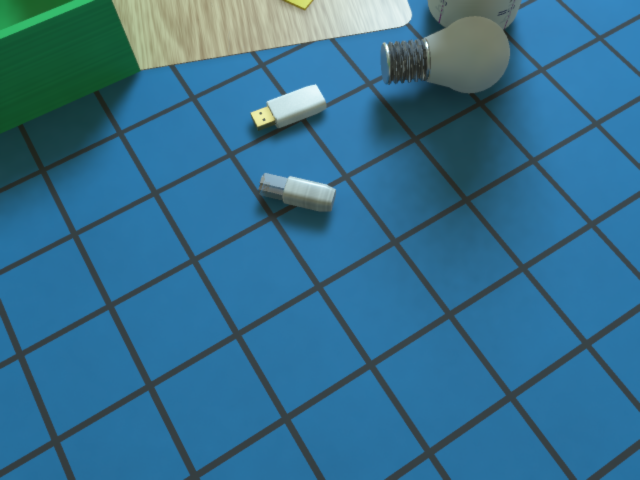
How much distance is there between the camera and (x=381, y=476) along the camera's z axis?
288 mm

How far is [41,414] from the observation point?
30.2 centimetres

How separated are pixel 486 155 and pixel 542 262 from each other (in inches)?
2.93

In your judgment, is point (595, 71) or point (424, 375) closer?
point (424, 375)

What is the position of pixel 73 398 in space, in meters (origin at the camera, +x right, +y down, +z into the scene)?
(-0.125, 0.081, 0.305)

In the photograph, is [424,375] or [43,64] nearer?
[424,375]

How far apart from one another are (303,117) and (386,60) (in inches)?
2.40

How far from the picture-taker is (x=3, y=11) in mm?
415

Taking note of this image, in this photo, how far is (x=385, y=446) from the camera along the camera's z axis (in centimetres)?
29.4

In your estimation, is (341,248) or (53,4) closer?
(341,248)

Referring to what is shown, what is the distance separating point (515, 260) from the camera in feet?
1.10

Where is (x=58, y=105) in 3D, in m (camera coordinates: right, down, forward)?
(-0.166, -0.086, 0.381)

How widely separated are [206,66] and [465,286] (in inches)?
8.66

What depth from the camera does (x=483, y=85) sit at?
362 millimetres

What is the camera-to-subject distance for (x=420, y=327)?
319 millimetres

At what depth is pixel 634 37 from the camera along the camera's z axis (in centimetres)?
40.4

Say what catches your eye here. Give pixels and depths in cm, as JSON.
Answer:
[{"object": "plug", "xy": [290, 108], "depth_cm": 37.0}]

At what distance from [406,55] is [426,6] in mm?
83
